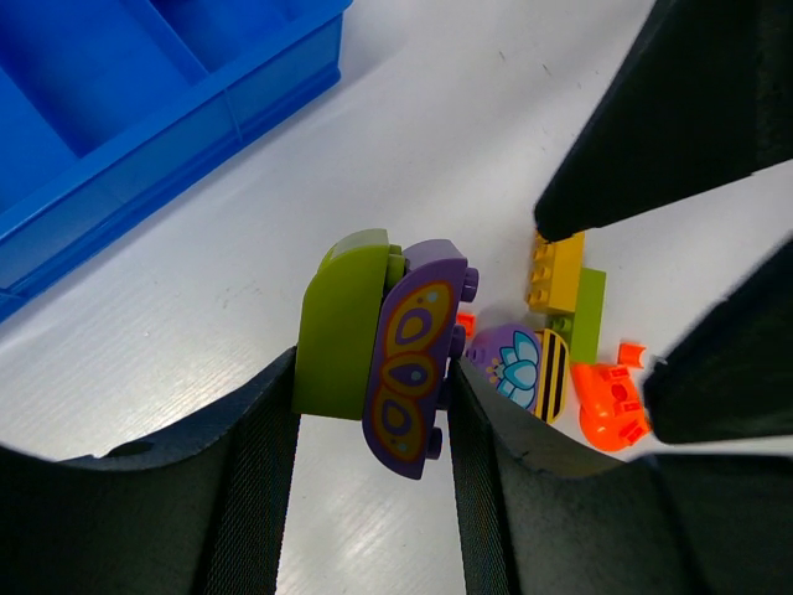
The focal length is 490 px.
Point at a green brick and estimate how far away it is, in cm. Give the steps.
Location: (585, 337)
Edge pixels: (581, 362), (592, 270)
Apparent size = √((592 − 581)² + (362 − 270)²) = 93 px
Actual size ≈ 6.2 cm
Depth = focal length × actual size / apparent size = 490 × 6.2 / 93 = 32.7 cm
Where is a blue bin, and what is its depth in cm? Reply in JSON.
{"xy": [128, 96], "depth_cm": 31.5}
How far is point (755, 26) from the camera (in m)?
0.121
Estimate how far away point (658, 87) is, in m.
0.129
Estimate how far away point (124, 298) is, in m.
0.304
